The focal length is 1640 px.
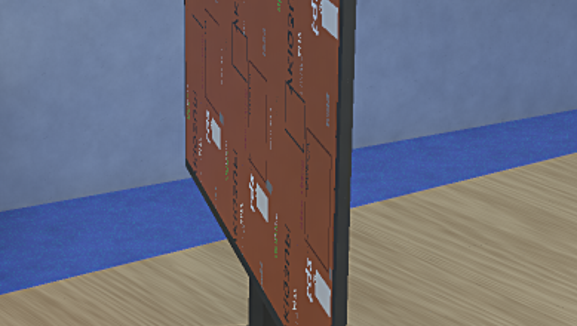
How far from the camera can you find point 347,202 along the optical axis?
1035 mm

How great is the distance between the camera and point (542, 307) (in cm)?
155.3

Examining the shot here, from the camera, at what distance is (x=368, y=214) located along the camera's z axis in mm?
1798

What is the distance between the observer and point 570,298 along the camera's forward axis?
1575 mm

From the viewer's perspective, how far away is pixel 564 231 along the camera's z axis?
5.754ft

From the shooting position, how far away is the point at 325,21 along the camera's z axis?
1.038 meters

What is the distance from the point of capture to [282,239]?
1.194 metres

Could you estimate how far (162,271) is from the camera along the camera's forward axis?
1.625 m

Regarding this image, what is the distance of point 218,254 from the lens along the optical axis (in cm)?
167.5
